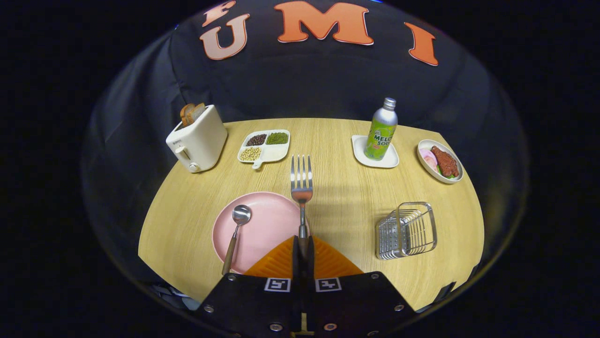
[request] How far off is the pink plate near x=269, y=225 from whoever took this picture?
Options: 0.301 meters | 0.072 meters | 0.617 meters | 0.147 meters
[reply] 0.301 meters
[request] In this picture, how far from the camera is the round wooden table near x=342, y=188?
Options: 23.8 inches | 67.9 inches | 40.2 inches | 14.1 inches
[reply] 14.1 inches
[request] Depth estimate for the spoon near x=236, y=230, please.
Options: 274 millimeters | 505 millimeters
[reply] 274 millimeters
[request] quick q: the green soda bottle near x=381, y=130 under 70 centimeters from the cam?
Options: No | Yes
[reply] Yes
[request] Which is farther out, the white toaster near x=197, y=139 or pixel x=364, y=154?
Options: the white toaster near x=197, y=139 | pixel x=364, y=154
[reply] pixel x=364, y=154
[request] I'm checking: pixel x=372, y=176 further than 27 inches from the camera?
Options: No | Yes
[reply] No
